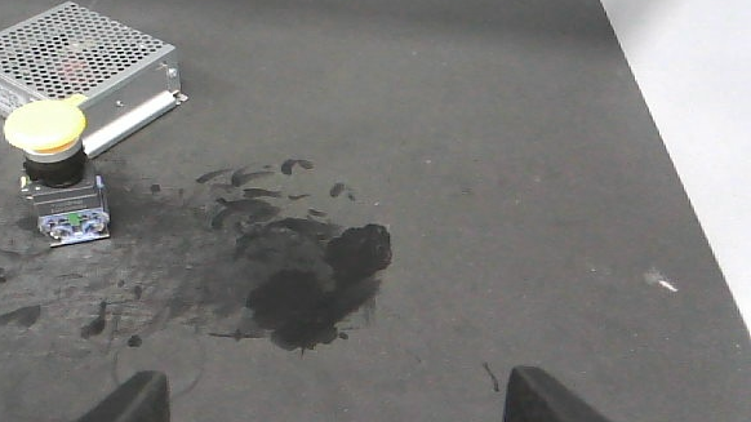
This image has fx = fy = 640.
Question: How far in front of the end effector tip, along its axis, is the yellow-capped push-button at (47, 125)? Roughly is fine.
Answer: Roughly 23 cm.

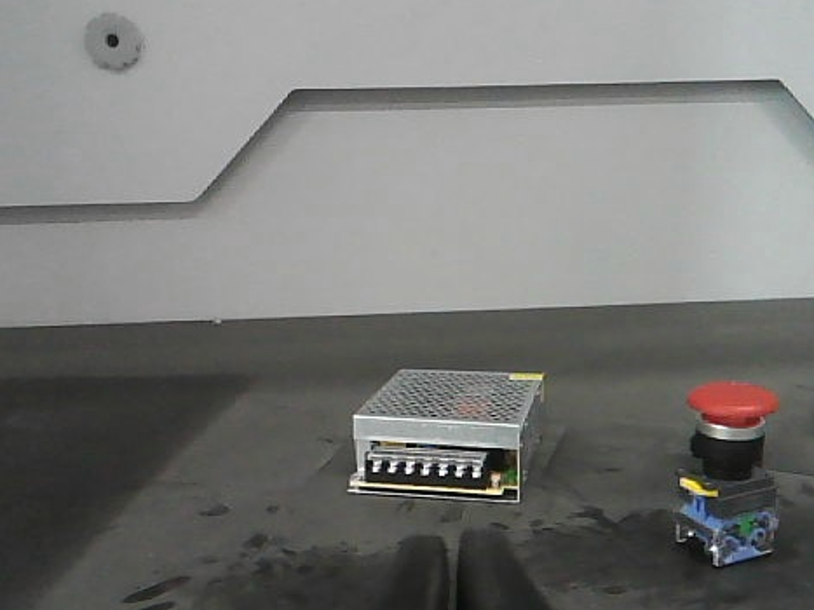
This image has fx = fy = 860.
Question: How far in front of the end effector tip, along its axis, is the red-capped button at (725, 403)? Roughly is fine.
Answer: Roughly 25 cm.

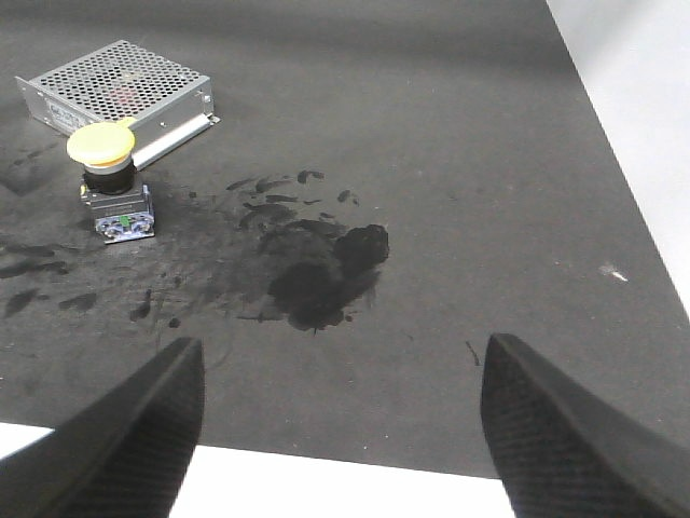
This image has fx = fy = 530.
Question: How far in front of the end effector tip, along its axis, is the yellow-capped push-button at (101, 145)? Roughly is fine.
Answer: Roughly 22 cm.

